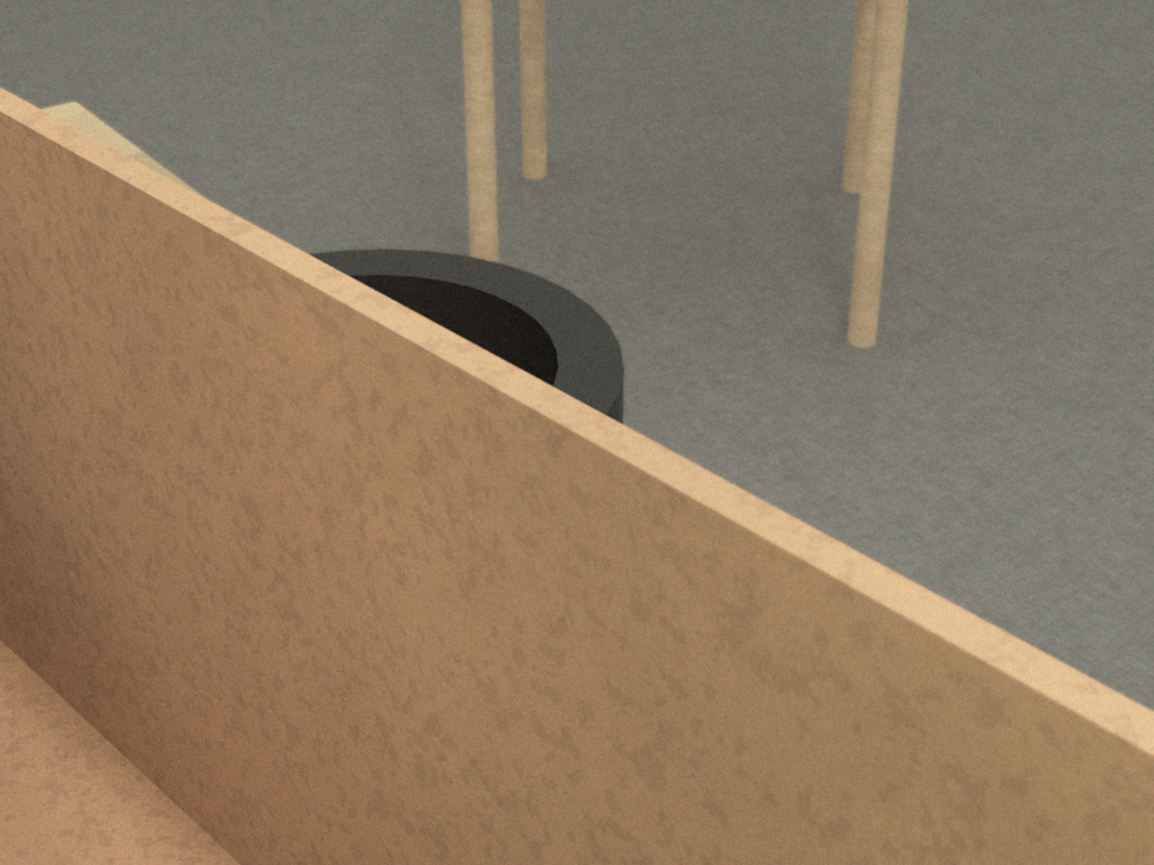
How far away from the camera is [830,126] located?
2.31 meters

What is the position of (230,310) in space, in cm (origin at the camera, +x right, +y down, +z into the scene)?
(-4.3, -1.5, 22.8)

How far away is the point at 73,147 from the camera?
246 mm

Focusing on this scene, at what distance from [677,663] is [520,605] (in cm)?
2.5

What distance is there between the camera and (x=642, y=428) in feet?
5.51

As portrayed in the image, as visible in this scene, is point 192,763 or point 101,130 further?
point 101,130

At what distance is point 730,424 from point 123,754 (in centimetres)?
138.9

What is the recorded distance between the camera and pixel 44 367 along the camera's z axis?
27.9cm

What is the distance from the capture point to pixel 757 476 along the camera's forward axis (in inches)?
63.36

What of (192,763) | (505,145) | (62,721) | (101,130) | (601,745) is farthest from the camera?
(505,145)

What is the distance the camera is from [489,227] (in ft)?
5.88

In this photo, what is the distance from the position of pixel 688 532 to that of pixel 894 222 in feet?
6.36

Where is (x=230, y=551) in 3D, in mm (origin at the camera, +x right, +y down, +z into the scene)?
(-48, 17, 253)

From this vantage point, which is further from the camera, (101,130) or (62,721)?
(101,130)

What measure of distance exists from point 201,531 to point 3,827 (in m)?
0.08

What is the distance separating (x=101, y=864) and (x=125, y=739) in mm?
25

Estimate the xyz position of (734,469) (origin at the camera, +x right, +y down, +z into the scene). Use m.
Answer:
(0.140, 0.033, 1.619)

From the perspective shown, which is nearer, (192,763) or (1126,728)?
(1126,728)

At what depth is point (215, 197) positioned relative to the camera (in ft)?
6.98

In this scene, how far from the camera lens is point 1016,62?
2.51 m

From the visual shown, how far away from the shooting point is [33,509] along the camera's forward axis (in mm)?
305

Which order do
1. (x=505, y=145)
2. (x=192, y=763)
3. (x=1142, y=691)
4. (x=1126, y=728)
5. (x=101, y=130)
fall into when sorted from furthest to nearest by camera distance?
(x=505, y=145)
(x=1142, y=691)
(x=101, y=130)
(x=192, y=763)
(x=1126, y=728)

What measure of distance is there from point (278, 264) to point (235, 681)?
7.9cm
